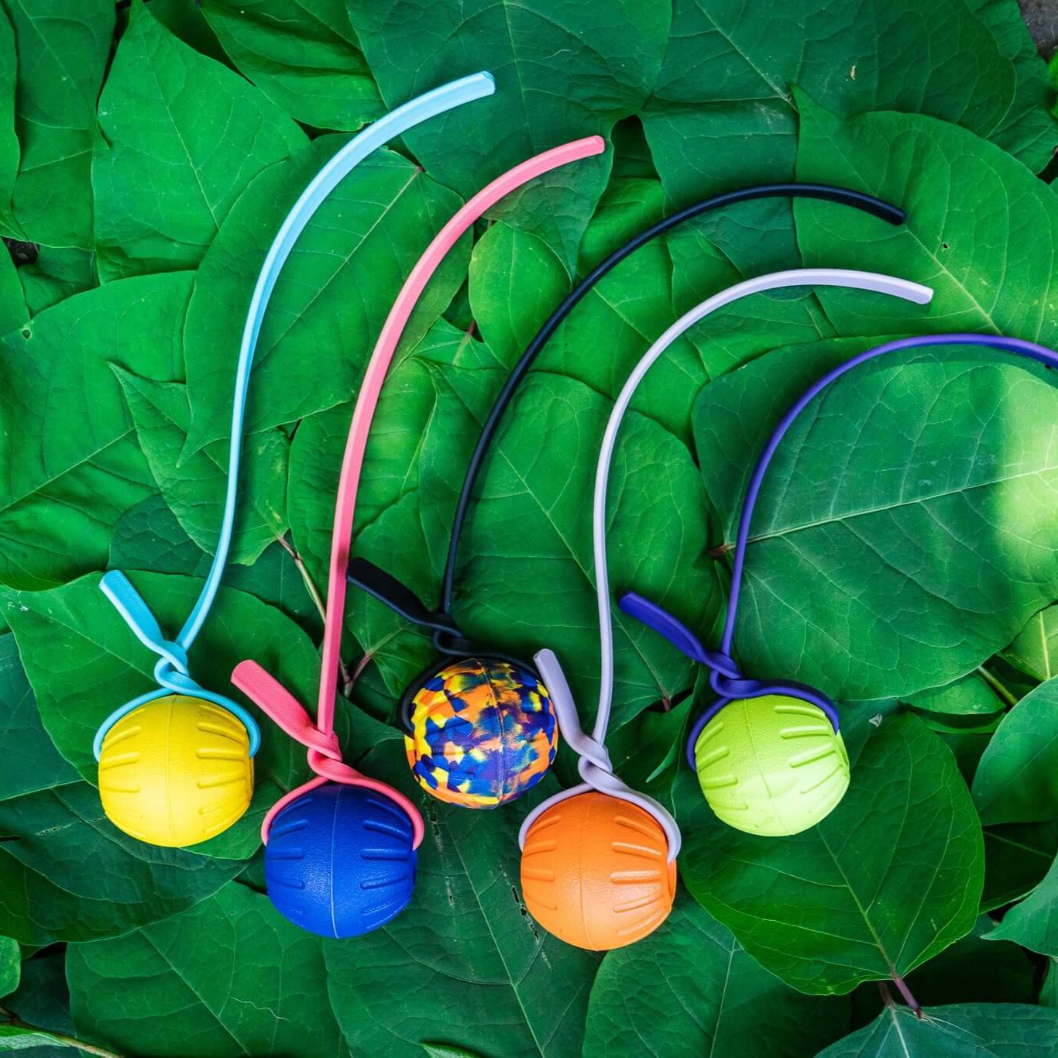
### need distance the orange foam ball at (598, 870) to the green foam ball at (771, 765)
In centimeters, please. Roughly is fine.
9

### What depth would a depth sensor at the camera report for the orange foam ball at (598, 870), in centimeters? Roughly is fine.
66

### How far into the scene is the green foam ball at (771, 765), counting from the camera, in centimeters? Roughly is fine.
66

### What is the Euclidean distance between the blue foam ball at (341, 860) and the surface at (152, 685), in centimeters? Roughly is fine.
14

